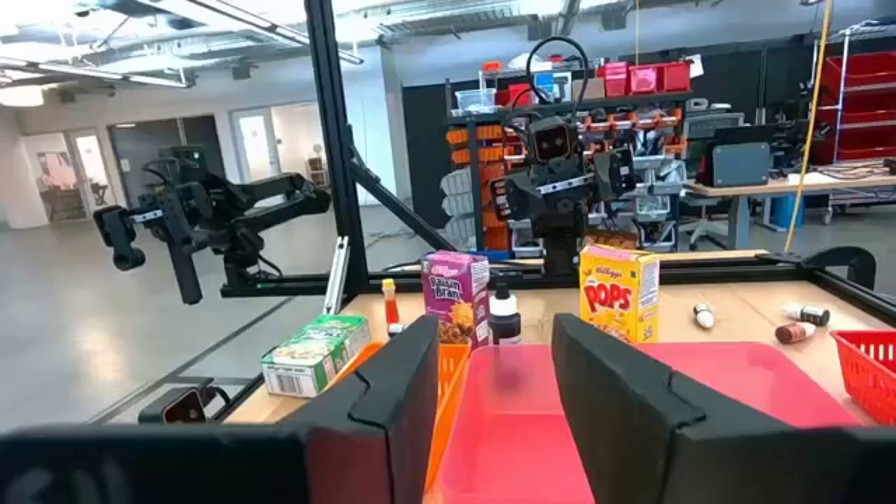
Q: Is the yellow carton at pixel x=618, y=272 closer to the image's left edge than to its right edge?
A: No.
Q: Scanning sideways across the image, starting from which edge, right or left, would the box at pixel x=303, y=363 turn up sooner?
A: Left.
